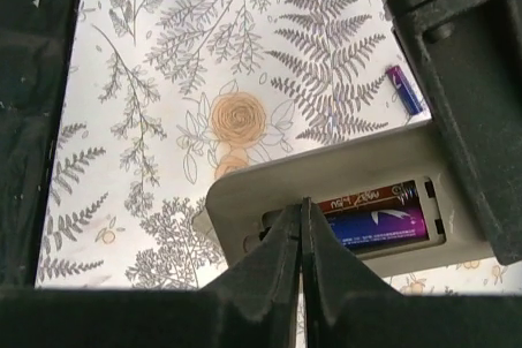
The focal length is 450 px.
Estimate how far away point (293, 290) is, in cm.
8.9
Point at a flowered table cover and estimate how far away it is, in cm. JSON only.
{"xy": [233, 48], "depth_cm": 32.7}
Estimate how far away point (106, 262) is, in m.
0.288
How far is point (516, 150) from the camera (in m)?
0.120
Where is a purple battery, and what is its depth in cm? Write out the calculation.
Position in the image: (358, 229)
Opposite edges: (375, 210), (379, 243)
Apparent span = √((379 - 375)² + (243 - 210)²) = 33 px
Actual span ≈ 1.1 cm
Depth = focal length × actual span / apparent span = 450 × 1.1 / 33 = 15.0 cm
